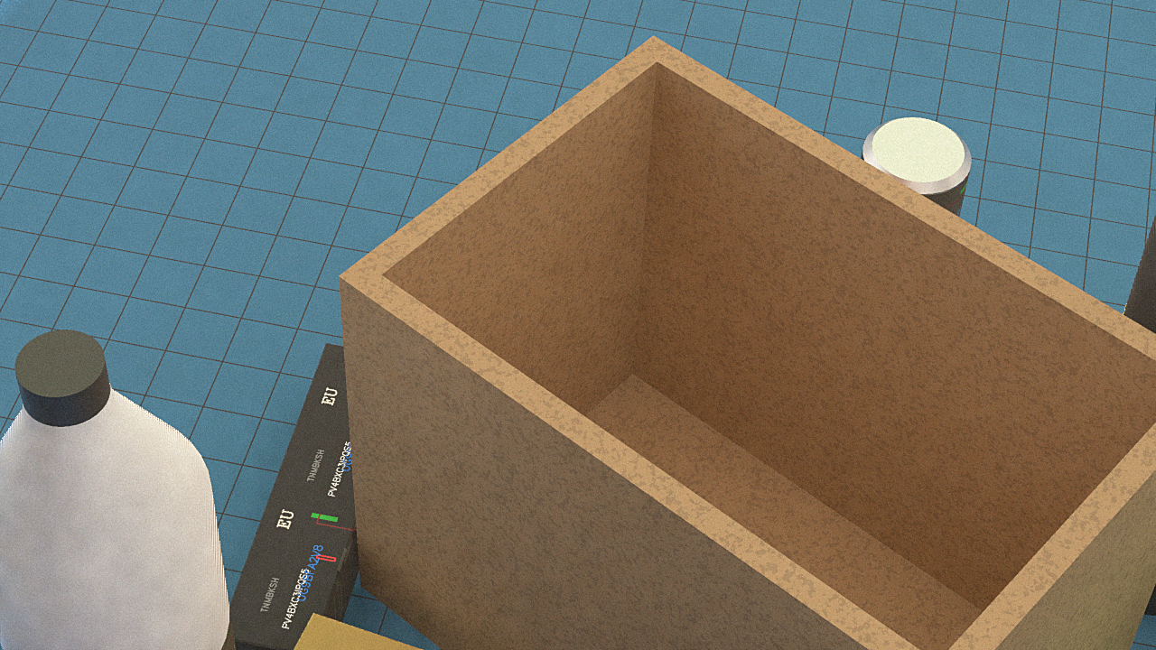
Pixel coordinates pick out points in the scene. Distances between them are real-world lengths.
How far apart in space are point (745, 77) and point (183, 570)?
61.5cm

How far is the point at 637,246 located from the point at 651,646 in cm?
24.5

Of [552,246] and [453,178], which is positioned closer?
[552,246]

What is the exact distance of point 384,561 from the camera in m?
1.049

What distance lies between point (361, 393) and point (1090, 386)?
0.306 metres

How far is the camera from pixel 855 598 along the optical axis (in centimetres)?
108.4

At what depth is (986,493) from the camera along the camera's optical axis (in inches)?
40.42

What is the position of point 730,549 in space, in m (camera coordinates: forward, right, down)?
(0.835, 0.056, 0.083)

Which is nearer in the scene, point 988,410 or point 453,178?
point 988,410

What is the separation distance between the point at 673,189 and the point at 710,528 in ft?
0.841

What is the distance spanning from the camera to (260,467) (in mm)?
1128

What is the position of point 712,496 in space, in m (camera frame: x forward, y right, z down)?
(1.122, 0.067, 0.085)

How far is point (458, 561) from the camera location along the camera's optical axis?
99.5 cm

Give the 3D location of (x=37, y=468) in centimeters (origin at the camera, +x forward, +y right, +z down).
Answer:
(77.9, -18.6, 5.0)

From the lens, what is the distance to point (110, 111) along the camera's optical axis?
1.293 metres

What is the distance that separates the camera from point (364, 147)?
128.0cm

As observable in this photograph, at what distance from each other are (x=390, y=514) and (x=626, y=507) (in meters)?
0.180

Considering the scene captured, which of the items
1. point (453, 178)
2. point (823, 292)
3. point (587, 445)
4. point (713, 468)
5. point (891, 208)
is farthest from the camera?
point (453, 178)

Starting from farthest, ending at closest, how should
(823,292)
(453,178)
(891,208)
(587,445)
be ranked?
(453,178)
(823,292)
(891,208)
(587,445)

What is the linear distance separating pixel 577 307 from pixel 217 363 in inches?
8.29

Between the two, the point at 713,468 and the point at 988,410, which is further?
the point at 713,468

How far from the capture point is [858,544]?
1.105 metres

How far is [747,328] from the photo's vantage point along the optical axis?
1079mm
